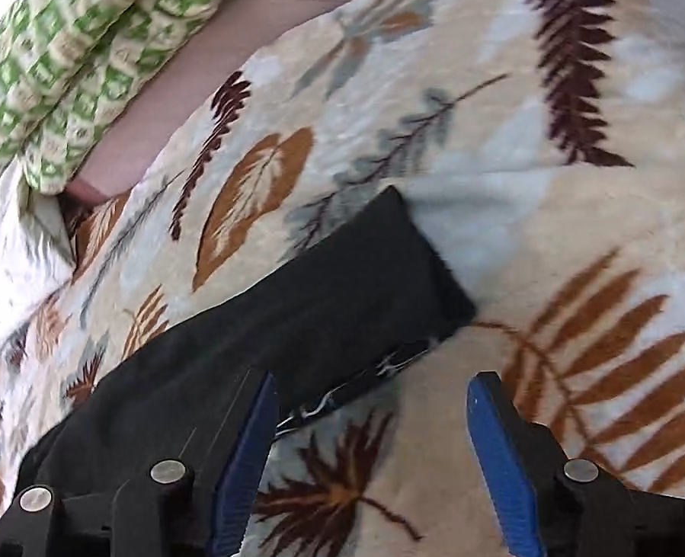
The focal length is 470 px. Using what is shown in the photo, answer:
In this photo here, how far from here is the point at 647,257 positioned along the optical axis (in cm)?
17.2

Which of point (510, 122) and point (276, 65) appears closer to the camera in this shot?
point (510, 122)

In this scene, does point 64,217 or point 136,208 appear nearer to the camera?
point 136,208

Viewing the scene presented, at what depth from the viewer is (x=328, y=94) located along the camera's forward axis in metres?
0.39

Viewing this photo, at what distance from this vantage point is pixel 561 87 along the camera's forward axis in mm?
234

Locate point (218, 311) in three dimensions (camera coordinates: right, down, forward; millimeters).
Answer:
(-93, 25, 343)

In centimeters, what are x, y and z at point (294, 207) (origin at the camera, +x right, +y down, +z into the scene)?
(-3.6, -5.3, 34.9)

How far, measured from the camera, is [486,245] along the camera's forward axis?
0.23 metres

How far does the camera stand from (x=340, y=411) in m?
0.25

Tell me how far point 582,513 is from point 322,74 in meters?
0.42

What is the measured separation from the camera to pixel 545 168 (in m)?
0.22

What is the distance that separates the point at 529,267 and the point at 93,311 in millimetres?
536

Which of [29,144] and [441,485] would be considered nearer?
[441,485]

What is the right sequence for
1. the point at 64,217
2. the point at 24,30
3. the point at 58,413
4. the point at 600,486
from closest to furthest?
the point at 600,486, the point at 24,30, the point at 58,413, the point at 64,217

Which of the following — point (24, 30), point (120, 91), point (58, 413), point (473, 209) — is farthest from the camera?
point (58, 413)

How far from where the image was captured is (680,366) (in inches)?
5.80

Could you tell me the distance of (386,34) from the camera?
0.37 m

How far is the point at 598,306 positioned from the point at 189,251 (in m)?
0.36

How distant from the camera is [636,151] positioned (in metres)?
0.19

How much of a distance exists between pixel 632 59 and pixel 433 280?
6.81 inches

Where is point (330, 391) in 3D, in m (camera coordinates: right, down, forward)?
(-0.007, 0.060, 0.245)

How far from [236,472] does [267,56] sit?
502 mm

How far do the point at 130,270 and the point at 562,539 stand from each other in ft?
1.75
